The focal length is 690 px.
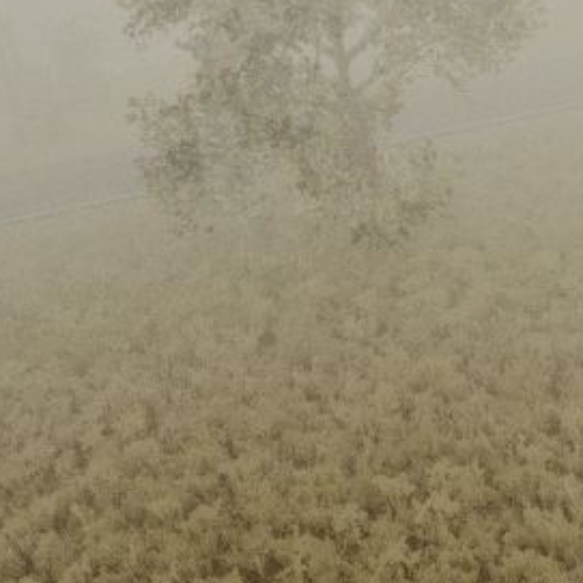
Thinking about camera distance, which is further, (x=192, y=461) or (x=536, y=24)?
(x=536, y=24)

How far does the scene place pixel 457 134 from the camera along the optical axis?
22362 millimetres

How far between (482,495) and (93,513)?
5397 millimetres

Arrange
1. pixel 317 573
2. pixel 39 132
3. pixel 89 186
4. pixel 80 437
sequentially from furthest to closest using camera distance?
pixel 39 132
pixel 89 186
pixel 80 437
pixel 317 573

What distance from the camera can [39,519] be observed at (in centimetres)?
1058

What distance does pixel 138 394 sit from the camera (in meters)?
12.7

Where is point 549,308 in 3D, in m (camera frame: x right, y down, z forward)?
(4.72, 0.19, 13.18)

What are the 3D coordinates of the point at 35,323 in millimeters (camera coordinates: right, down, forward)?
(-5914, 629, 16107)

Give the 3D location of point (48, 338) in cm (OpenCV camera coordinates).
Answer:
(-511, 88, 1472)

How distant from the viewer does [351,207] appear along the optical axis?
13.2 meters

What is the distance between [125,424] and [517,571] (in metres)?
6.14

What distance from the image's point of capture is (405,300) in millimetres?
13609

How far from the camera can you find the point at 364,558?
27.8 ft

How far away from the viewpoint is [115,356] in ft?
45.9

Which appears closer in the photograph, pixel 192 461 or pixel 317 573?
pixel 317 573

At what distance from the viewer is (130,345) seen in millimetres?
13975

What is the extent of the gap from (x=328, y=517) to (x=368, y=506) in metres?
0.60

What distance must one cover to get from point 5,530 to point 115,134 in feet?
83.3

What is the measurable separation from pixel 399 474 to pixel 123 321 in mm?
7590

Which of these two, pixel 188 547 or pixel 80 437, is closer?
pixel 188 547

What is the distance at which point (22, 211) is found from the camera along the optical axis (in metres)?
23.5

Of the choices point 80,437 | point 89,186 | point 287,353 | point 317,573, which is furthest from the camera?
point 89,186

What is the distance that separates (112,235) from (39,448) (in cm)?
952
